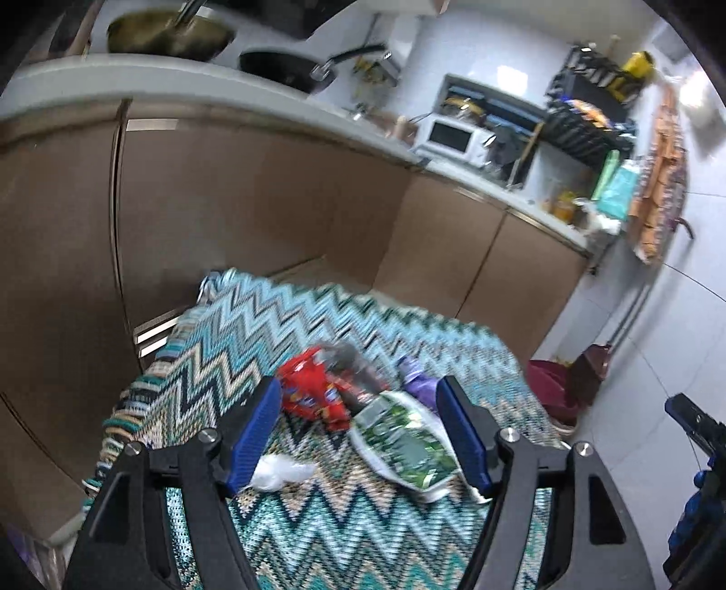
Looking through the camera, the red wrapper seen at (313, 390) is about 0.249 metres away.
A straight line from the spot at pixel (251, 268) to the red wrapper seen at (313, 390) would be 0.374 metres long.
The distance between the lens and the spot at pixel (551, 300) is 1.058 metres.
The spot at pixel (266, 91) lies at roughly 0.314 metres from the camera.
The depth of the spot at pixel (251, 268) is 0.538 metres.
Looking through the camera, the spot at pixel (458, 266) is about 1.214 metres away.
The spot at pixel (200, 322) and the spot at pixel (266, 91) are 0.358 metres apart.
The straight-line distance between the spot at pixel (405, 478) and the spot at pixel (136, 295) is 0.418 metres.
